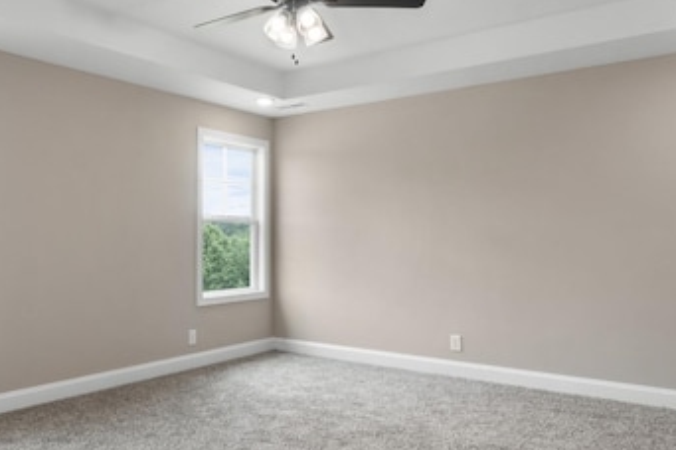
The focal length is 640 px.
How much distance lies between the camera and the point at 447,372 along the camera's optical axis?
5.46m

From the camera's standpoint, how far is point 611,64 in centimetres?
489

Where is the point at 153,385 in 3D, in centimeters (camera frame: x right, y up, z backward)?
(-144, -126, -481)

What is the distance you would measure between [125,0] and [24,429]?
108 inches

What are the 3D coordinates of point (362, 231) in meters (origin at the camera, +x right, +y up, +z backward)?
(0.20, -0.07, -5.99)

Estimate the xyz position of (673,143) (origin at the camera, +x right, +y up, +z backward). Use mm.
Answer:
(2206, 531, -4667)

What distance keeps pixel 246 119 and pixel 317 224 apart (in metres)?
1.22

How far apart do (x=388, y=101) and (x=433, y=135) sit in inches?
21.6

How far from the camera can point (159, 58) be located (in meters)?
4.54

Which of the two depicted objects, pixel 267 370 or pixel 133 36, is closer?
pixel 133 36

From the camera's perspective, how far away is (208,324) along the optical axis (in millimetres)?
5712

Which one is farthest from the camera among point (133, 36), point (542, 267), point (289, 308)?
point (289, 308)

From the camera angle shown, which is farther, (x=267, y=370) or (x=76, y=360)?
(x=267, y=370)

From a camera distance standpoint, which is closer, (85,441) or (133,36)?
(85,441)

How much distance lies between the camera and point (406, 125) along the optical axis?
227 inches

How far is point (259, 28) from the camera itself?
4.61 m

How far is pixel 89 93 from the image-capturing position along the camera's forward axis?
469 centimetres

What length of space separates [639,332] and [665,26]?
6.61ft

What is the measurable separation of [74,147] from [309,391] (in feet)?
8.26

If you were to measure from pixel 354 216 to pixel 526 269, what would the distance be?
1.61 m

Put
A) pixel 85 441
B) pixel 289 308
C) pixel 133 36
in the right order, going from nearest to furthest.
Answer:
pixel 85 441
pixel 133 36
pixel 289 308

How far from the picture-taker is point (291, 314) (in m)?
6.40

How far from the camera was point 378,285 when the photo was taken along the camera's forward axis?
5.88 meters
